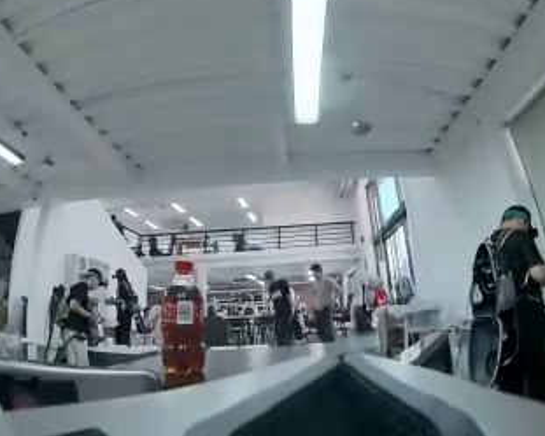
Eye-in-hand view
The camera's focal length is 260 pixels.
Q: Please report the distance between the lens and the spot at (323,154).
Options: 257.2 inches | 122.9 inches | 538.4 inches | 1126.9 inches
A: 122.9 inches
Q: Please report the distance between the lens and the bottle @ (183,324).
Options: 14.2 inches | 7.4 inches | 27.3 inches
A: 14.2 inches
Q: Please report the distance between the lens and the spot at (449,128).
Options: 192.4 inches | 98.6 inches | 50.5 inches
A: 98.6 inches
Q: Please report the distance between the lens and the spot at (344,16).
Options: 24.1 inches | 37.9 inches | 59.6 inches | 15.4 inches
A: 59.6 inches
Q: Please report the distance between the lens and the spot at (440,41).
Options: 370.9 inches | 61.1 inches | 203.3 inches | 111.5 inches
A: 61.1 inches
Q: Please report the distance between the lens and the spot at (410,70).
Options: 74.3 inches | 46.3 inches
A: 74.3 inches
